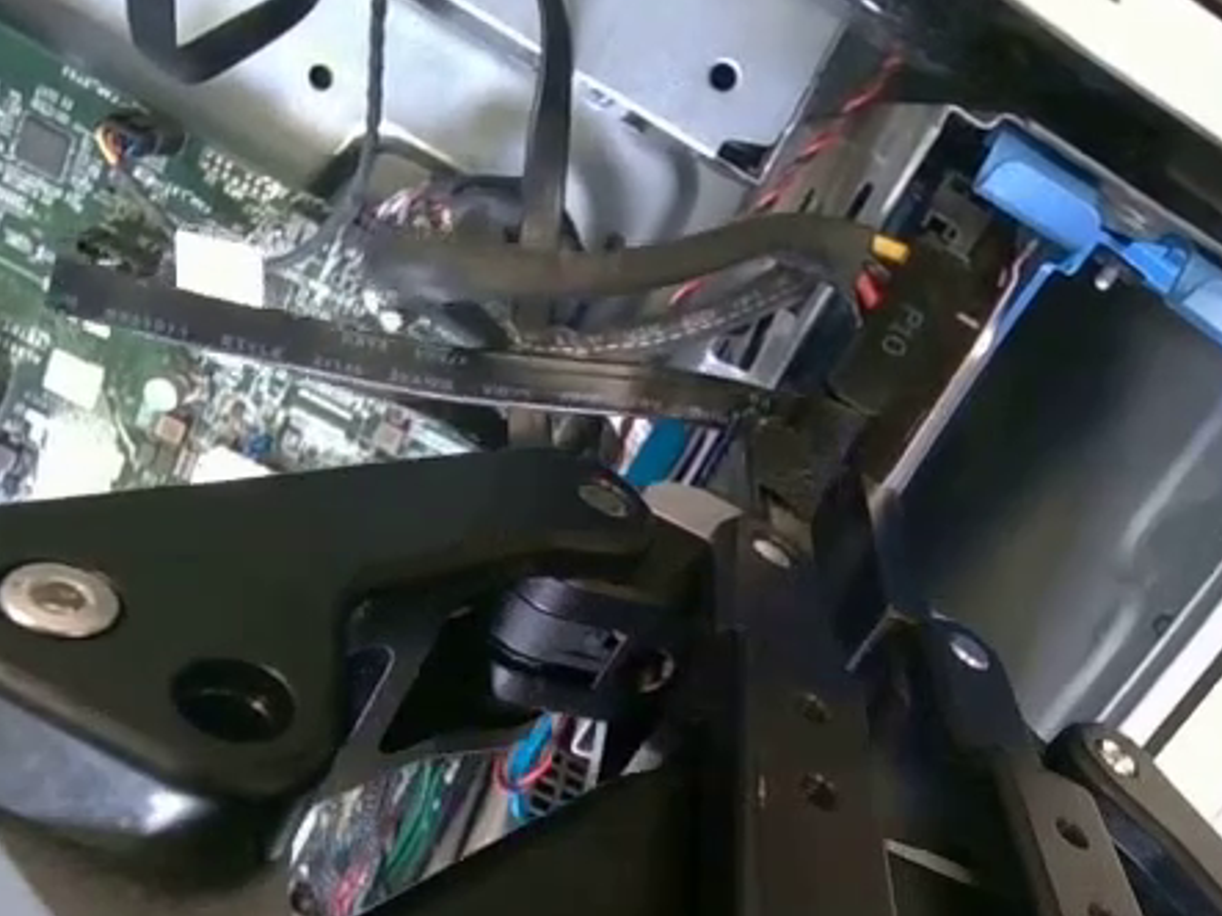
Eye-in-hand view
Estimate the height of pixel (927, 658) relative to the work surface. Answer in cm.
19.4cm
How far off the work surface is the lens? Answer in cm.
29.6cm
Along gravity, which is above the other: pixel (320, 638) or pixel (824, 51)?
Pixel (320, 638)
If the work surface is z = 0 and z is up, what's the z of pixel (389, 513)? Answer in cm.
20.9cm
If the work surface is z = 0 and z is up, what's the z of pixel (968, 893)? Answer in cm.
22.6cm
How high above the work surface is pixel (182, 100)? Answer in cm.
0.0cm
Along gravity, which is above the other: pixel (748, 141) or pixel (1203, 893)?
Pixel (1203, 893)
